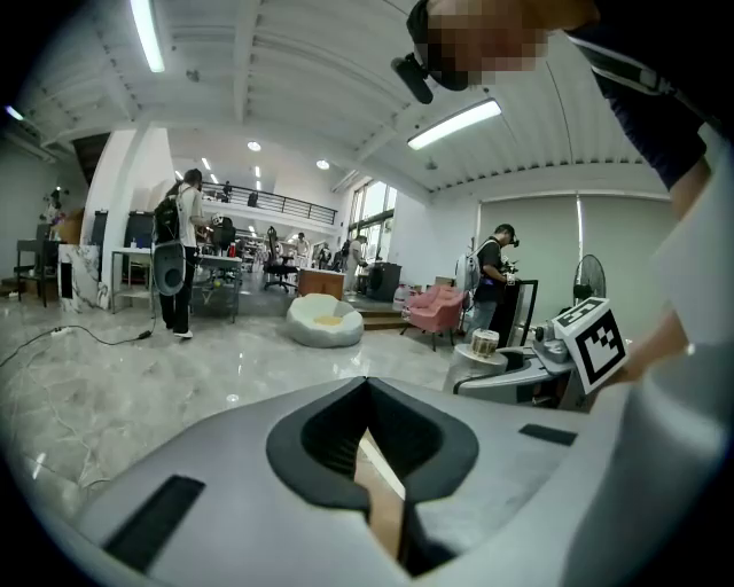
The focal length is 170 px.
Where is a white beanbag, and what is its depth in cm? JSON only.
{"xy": [319, 321], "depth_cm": 193.0}
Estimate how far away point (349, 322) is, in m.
2.009
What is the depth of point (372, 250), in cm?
564.5
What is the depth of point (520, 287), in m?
1.754
